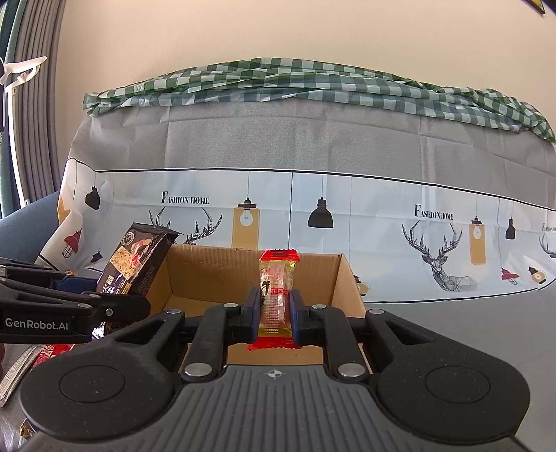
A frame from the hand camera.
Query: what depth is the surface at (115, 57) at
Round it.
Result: Close to 64 cm.
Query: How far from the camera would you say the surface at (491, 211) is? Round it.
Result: I'd say 55 cm.
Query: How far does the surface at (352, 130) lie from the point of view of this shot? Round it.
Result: Looks like 55 cm.
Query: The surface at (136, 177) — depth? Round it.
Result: Maybe 60 cm.
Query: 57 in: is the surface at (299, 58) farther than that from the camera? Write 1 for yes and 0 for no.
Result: 0
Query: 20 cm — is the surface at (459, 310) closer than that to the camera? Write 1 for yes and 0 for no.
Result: 0
